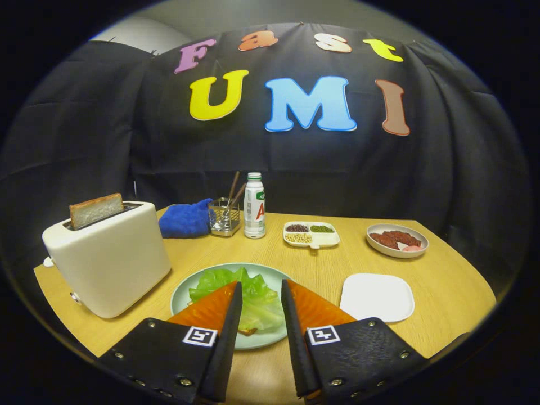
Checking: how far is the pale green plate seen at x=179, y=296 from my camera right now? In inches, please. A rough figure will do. Depth: 9 inches.
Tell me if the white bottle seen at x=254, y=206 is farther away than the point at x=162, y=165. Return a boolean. False
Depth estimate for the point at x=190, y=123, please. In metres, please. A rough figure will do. Maybe 0.74 metres.
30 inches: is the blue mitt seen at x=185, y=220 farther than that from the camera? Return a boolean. False
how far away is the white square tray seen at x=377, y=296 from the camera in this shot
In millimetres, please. Roughly 251 millimetres from the viewpoint.
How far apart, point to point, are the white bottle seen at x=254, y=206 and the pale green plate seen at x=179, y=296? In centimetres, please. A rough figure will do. roughly 33 centimetres
